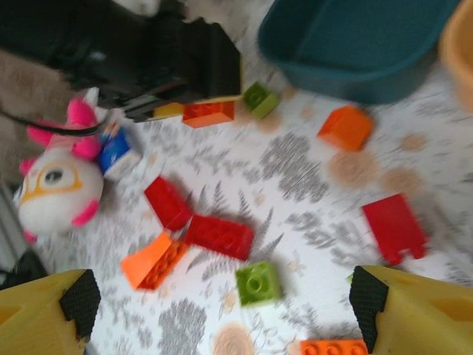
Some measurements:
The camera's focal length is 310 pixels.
Question: left/right + up/down from the tool axis to the green brick at (259, 287)
[inches]
Answer: right by 1.3 inches; down by 5.4 inches

Question: What's the planar correction from the current tool axis to the orange container at (455, 44) (inches)?
Answer: right by 6.5 inches; up by 2.2 inches

Question: How far from the camera would you say the orange container at (455, 44) is (inches)?
Answer: about 8.5 inches

